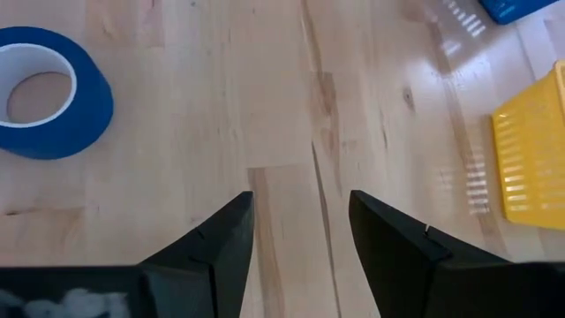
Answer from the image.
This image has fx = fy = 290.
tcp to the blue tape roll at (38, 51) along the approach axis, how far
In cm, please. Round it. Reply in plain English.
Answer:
The fingertips would come level with the blue tape roll after a forward move of 5 centimetres.
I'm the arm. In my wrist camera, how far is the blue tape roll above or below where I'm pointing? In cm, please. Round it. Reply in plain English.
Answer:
The gripper's vertical error to the blue tape roll, expressed in its own frame, is 6 centimetres up.
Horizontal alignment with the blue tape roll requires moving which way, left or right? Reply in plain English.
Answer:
The blue tape roll lies to the gripper's left.
